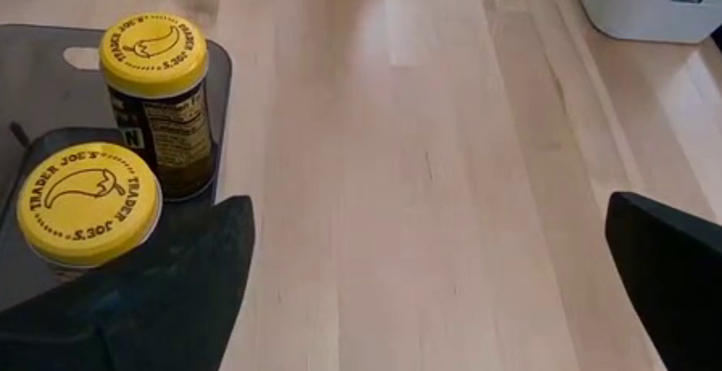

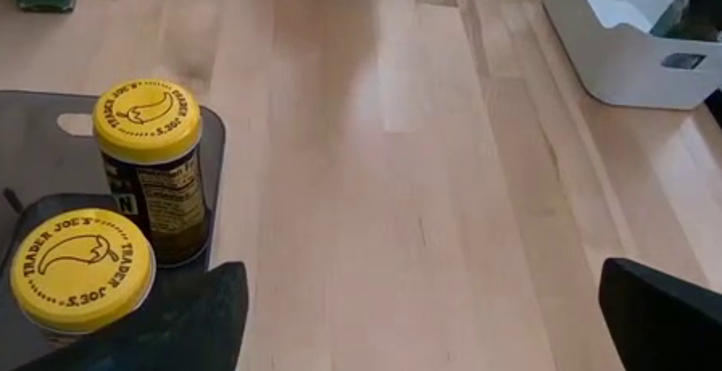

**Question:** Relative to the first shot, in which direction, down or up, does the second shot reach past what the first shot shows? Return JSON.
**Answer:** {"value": "up"}

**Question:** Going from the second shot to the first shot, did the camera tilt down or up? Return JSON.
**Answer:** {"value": "down"}

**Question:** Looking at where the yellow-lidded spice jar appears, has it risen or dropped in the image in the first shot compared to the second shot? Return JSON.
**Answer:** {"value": "risen"}

